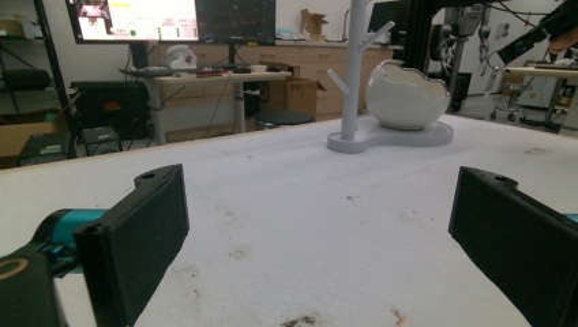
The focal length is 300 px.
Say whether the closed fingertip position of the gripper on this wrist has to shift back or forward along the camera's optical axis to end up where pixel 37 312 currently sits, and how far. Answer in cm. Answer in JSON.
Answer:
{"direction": "back", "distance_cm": 7.1}

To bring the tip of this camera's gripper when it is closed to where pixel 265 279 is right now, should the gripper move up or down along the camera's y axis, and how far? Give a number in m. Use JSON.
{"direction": "down", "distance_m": 0.066}

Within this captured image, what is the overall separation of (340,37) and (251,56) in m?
1.195

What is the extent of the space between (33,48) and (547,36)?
2859 millimetres

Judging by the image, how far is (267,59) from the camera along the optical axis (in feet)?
7.217

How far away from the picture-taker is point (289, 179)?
34.5 centimetres

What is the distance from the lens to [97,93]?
5.546 feet

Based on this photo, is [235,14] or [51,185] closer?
[51,185]

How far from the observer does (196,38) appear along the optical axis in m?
1.437

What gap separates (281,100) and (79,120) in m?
1.261

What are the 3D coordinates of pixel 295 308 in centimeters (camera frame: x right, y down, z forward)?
(0.3, 8.2, 16.7)

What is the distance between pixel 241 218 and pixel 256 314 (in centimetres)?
10.4

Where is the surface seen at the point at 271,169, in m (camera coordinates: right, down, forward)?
(-0.022, 0.007, 0.371)

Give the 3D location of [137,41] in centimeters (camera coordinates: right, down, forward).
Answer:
(-68.3, -54.9, 131.9)

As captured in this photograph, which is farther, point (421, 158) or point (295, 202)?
point (421, 158)

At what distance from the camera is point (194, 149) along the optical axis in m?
0.433

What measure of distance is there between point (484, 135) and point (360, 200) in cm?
44.6

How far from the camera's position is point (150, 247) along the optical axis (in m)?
0.069

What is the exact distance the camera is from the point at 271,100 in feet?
7.234

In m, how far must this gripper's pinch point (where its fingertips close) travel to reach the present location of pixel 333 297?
0.097

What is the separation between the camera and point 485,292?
184 mm

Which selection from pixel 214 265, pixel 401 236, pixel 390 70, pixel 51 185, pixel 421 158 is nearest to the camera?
pixel 214 265

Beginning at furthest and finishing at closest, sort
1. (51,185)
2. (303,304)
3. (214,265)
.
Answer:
1. (51,185)
2. (214,265)
3. (303,304)

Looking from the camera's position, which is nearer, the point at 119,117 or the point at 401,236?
the point at 401,236

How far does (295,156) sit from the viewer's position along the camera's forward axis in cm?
42.6

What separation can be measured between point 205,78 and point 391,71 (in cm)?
112.5

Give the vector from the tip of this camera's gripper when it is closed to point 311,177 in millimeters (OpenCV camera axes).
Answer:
(17, 9, 238)
